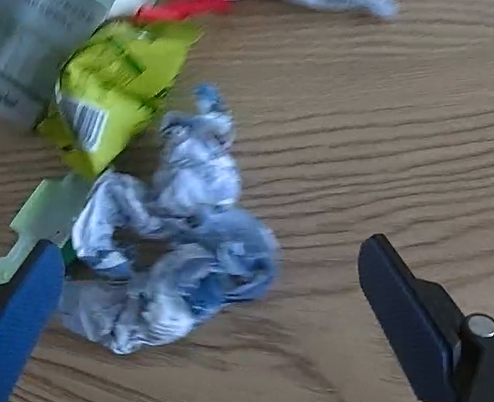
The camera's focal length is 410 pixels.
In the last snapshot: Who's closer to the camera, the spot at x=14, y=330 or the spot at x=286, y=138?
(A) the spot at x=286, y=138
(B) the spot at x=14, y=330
B

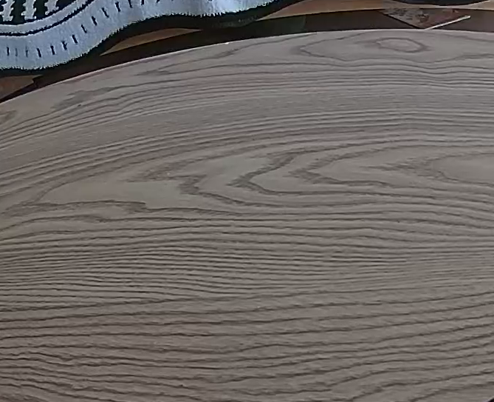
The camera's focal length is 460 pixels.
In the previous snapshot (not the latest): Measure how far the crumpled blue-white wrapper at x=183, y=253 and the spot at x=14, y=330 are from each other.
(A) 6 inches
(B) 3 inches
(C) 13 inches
B

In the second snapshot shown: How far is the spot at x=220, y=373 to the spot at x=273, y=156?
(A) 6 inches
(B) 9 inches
A

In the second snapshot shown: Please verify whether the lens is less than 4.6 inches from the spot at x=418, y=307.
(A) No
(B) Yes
A

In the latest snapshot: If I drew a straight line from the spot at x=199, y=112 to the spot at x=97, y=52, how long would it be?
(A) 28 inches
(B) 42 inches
A

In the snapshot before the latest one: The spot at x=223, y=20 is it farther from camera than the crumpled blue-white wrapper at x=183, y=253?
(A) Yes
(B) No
A

